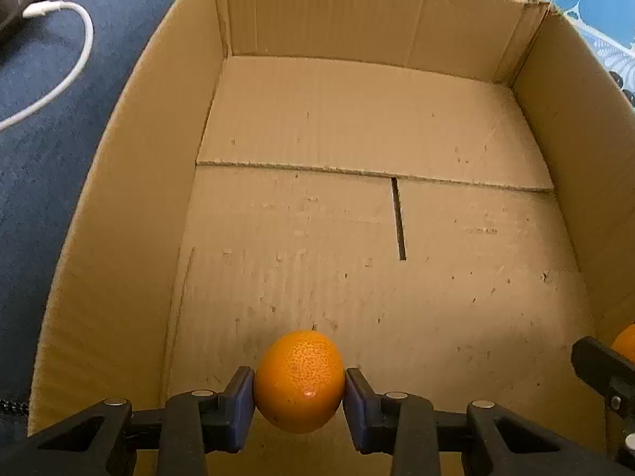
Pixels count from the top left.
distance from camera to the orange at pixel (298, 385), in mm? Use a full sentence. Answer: The depth of the orange at pixel (298, 385) is 130 mm.
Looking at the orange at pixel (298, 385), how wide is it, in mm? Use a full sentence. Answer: Side to side, the width of the orange at pixel (298, 385) is about 32 mm.
